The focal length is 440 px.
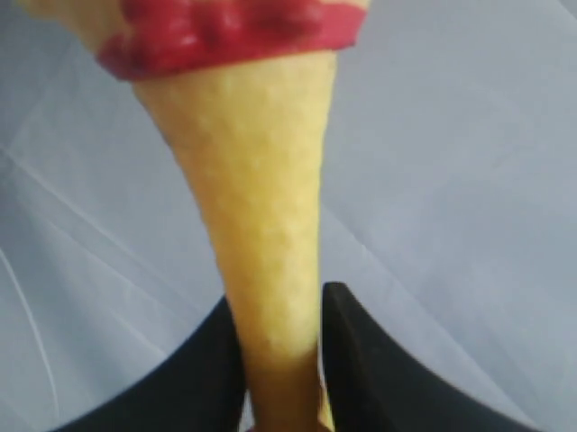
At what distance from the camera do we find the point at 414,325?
43.4cm

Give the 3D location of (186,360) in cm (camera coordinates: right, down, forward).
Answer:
(-1.8, 2.9, 8.0)

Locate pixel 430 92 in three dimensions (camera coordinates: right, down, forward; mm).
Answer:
(123, -90, 385)

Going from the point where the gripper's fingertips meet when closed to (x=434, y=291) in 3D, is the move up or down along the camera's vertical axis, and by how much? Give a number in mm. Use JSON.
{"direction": "down", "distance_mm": 57}

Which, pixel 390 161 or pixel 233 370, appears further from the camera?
pixel 390 161

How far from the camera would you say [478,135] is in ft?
1.260

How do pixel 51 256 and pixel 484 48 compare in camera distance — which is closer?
pixel 484 48

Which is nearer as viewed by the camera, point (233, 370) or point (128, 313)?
point (233, 370)

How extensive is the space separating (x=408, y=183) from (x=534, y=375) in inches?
8.53

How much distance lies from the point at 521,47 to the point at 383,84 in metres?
0.112

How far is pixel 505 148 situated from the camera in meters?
0.382

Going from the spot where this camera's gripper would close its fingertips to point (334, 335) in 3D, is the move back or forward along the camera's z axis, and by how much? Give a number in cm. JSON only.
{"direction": "back", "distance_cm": 2.8}

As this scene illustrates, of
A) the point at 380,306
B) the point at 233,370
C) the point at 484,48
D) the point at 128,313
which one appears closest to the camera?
the point at 233,370

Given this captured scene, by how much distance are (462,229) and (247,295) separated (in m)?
0.362

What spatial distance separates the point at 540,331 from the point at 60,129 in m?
0.518

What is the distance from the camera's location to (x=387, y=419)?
0.060 meters

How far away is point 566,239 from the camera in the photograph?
1.271ft

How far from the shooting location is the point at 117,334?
532 mm

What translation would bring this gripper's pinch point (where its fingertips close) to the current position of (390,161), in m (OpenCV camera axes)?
(0.094, -0.064, 0.284)

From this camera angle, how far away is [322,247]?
0.439 m

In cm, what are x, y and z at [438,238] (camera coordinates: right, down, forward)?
(13.9, 3.9, 41.0)

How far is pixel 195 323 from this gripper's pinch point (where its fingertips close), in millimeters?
410

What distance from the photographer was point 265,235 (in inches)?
2.96

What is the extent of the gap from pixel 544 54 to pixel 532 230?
0.486 feet

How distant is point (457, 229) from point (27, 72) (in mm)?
462

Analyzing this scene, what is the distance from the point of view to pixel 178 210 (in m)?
0.472

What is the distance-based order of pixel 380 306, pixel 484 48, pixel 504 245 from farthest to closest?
1. pixel 380 306
2. pixel 504 245
3. pixel 484 48
